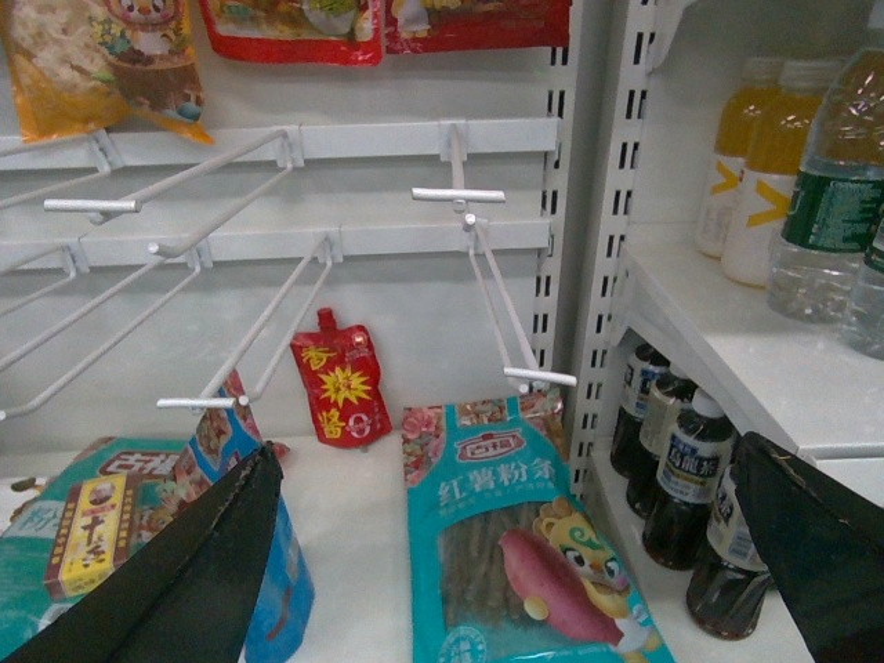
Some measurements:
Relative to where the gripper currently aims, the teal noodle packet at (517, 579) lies 0.046 metres right and 0.335 metres down.
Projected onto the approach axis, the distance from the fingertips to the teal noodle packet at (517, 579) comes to 0.225 metres.
